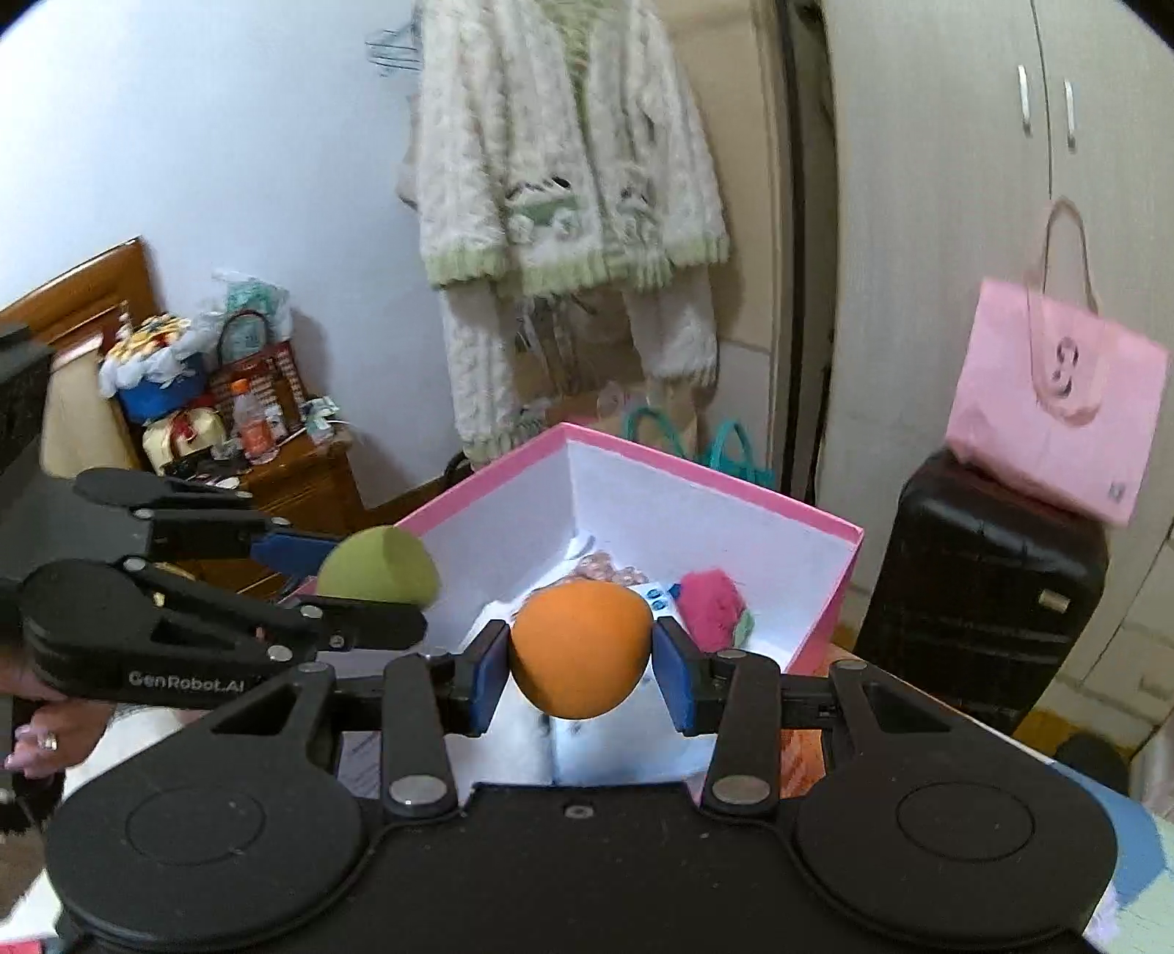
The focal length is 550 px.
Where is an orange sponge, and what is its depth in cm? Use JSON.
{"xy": [579, 649], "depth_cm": 13.5}
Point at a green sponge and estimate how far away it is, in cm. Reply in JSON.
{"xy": [378, 565], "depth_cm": 19.4}
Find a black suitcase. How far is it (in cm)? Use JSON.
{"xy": [976, 587], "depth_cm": 61.0}
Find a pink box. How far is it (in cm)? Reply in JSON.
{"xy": [704, 483], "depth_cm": 30.1}
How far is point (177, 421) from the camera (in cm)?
89.7
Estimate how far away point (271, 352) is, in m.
1.05
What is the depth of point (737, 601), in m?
0.30
